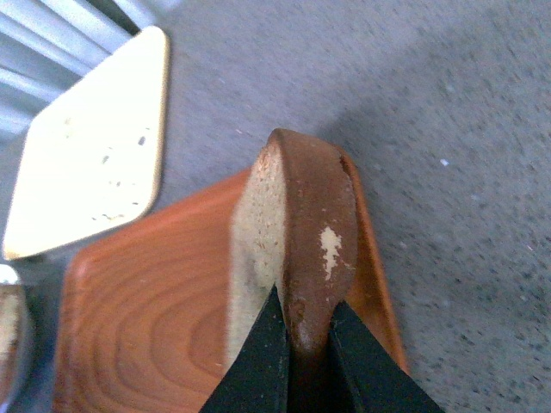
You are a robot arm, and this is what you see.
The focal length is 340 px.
closer to camera (pixel (x=197, y=342) vs pixel (x=430, y=278))	pixel (x=430, y=278)
range to pixel (x=353, y=119) (inches)	8.5
estimated depth of pixel (x=156, y=87) (inches)	14.0
pixel (x=82, y=324) distance from lens (inches)	12.8
closest between pixel (x=14, y=73) and pixel (x=523, y=367)	pixel (x=523, y=367)
point-to-point distance pixel (x=156, y=87)–pixel (x=430, y=278) (inches)	12.6
